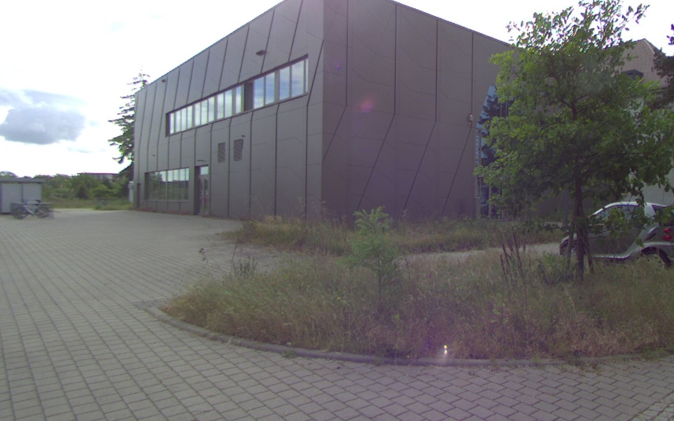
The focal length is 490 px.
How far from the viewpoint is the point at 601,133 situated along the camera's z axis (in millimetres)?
7302

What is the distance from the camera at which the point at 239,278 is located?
6.74m

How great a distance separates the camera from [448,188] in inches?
959

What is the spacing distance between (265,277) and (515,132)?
4.18 meters

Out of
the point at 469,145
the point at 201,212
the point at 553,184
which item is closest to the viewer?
the point at 553,184

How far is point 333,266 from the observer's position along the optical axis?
6468mm

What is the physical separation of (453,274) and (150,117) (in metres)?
37.6

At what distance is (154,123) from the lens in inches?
1524

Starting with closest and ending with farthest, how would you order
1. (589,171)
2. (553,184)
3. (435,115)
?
(589,171), (553,184), (435,115)

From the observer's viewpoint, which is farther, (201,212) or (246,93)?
(201,212)

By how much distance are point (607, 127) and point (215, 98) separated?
25.4m

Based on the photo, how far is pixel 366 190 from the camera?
69.6ft

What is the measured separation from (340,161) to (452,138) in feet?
23.4

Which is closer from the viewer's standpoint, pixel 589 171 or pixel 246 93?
pixel 589 171

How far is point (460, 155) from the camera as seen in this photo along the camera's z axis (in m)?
24.7

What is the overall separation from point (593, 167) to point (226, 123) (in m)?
22.7

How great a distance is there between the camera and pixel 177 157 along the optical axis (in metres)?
34.4

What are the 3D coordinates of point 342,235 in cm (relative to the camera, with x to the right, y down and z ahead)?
(16, 65, 1320)

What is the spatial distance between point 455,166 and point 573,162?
1754 centimetres

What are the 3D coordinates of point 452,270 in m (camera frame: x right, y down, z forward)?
(1.84, 0.93, 7.68)

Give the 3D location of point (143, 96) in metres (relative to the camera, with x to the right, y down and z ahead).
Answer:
(-15.70, -8.95, 41.38)

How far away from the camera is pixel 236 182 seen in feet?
88.0

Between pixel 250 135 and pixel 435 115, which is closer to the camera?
pixel 435 115
